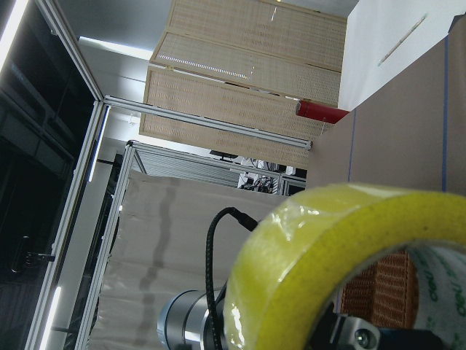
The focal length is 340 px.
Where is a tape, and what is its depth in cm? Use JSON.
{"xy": [329, 231], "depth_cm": 15.4}
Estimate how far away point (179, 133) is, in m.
1.934
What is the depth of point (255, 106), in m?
1.943
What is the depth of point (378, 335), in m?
0.173
